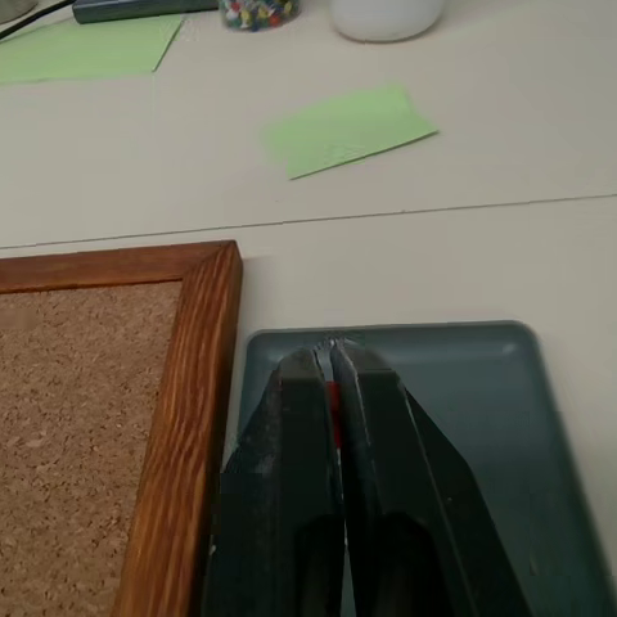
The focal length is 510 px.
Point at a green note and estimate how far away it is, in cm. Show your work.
Position in the image: (350, 127)
Edges: (270, 152), (412, 107)
Span in pixels = sqrt((412 - 270)^2 + (152 - 107)^2) = 149 px
Actual span: about 8.2 cm
Distance = focal length * actual span / span in pixels = 510 * 8.2 / 149 = 28.1 cm
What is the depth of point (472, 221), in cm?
21.1
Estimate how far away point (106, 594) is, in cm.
12.4
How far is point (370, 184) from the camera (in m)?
0.23
